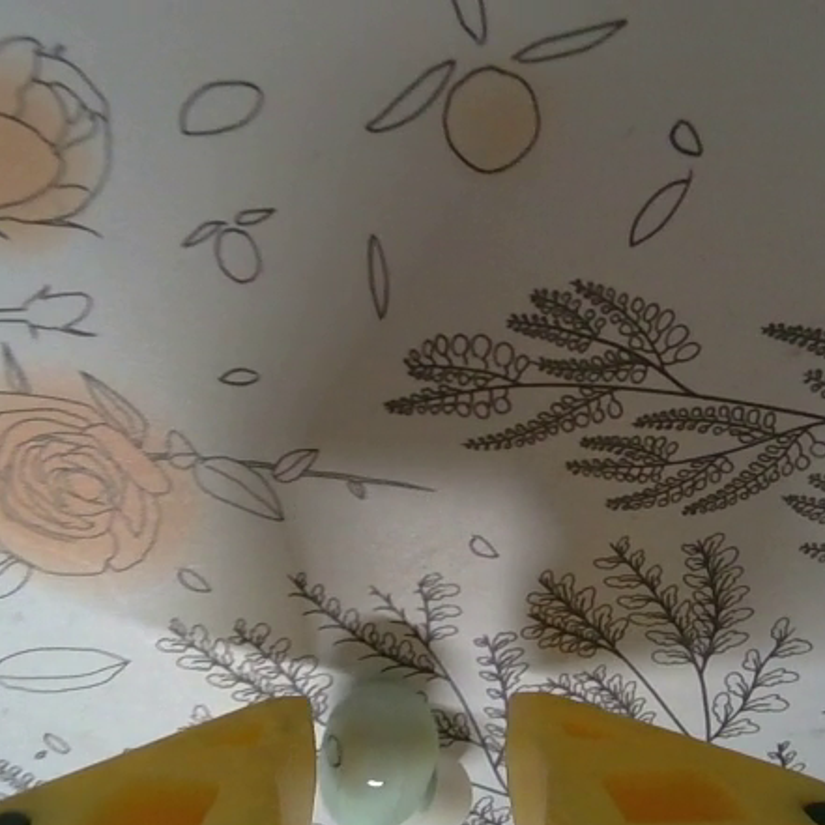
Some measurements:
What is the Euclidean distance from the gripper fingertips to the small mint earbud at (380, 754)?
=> 5 mm
